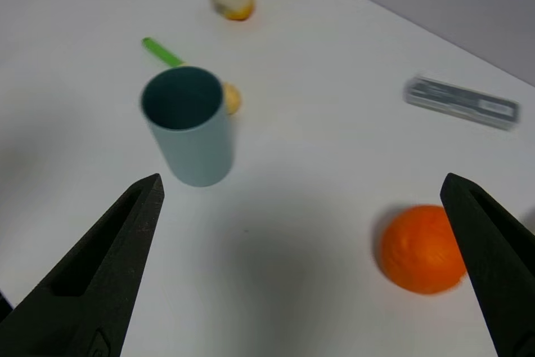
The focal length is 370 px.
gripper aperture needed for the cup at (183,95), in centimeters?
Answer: 6.6 centimeters
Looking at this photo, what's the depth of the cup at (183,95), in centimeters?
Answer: 36.1 centimeters
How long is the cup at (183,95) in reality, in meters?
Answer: 0.118 meters
